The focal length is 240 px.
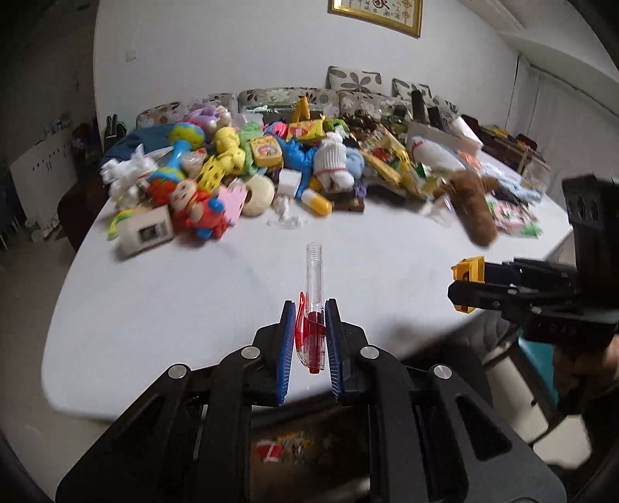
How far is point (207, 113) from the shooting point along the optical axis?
1.116 feet

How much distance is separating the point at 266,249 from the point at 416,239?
212 mm

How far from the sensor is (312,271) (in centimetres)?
13.7

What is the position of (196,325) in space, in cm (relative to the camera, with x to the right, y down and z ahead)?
(-10.9, 7.0, 20.1)

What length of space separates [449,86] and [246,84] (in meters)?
2.185

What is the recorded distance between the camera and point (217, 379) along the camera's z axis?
6.3 cm

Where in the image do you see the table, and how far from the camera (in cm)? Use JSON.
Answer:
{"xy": [163, 310], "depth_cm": 20.7}

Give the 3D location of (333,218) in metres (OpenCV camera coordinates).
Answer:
(0.032, -0.048, 0.345)

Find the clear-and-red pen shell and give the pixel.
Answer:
[312,306]

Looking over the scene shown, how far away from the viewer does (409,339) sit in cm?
20.3

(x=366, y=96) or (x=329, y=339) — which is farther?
(x=366, y=96)

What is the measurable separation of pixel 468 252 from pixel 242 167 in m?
0.371

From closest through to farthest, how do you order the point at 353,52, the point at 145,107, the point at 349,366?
1. the point at 349,366
2. the point at 145,107
3. the point at 353,52

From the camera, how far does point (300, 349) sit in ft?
0.364

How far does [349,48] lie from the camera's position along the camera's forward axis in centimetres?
144.4

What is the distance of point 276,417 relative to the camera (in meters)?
0.151

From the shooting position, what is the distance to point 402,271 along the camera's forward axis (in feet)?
0.893

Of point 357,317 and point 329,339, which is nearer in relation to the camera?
point 329,339

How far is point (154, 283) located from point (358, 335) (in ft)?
0.811
